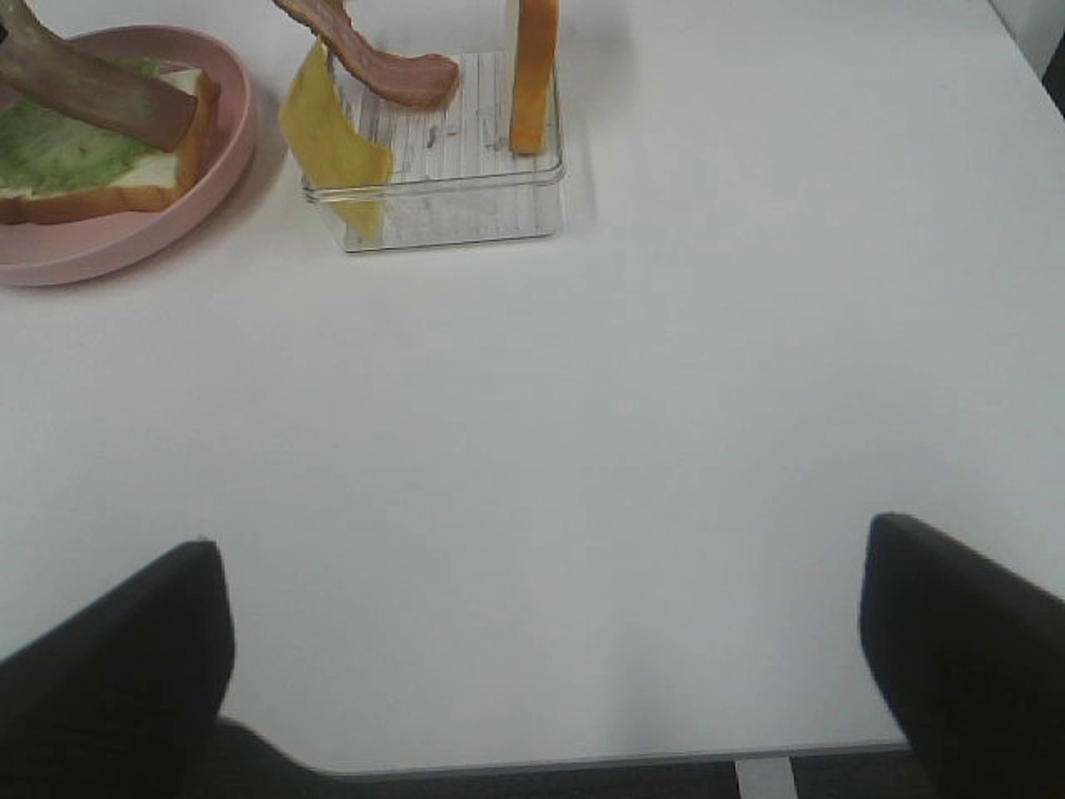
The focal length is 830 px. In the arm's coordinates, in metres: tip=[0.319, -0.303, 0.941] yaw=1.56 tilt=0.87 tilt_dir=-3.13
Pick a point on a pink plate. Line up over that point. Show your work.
Pink plate: at (39, 253)
Going straight down, the gripper lands at: (534, 732)
Offset right in the image: about -0.271 m
Offset up in the image: about 0.249 m
Image right, in the arm's axes = (cos(yaw), sin(yaw)) = (cos(1.56), sin(1.56)) = (0.011, 1.000)
Image up, in the arm's axes = (-sin(yaw), cos(yaw)) = (-1.000, 0.011)
Move = offset right * image right + offset up * image up = -0.271 * (0.011, 1.000) + 0.249 * (-1.000, 0.011) = (-0.252, -0.268) m
Target = tip + move = (0.319, -0.303) + (-0.252, -0.268) = (0.067, -0.571) m
Length of the move = sqrt((-0.252)^2 + (-0.268)^2) = 0.368 m
Lined up before the move (within 0.02 m)? 0.368 >= 0.02, so no
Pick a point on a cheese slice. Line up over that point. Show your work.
Cheese slice: at (538, 67)
Going straight down, the gripper lands at: (534, 732)
Offset right in the image: about 0.005 m
Offset up in the image: about 0.318 m
Image right, in the arm's axes = (cos(yaw), sin(yaw)) = (cos(1.56), sin(1.56)) = (0.011, 1.000)
Image up, in the arm's axes = (-sin(yaw), cos(yaw)) = (-1.000, 0.011)
Move = offset right * image right + offset up * image up = 0.005 * (0.011, 1.000) + 0.318 * (-1.000, 0.011) = (-0.318, 0.008) m
Target = tip + move = (0.319, -0.303) + (-0.318, 0.008) = (0.001, -0.295) m
Length of the move = sqrt((-0.318)^2 + 0.008^2) = 0.318 m
Lined up before the move (within 0.02 m)? 0.318 >= 0.02, so no
